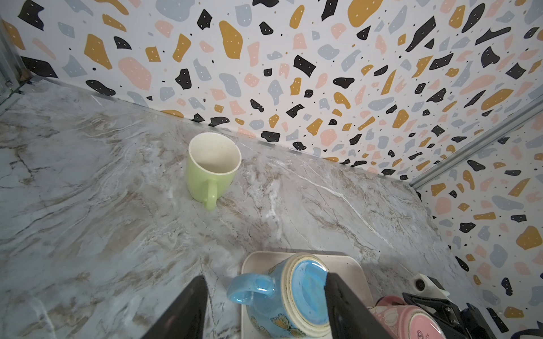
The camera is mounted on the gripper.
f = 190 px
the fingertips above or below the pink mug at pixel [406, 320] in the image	Above.
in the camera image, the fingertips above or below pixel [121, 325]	Above.
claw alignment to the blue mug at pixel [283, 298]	0.019 m to the right; 0.117 m down.
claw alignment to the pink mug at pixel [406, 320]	0.163 m to the right; 0.150 m down.
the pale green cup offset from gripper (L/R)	0.096 m to the left.
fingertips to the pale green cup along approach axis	0.270 m.
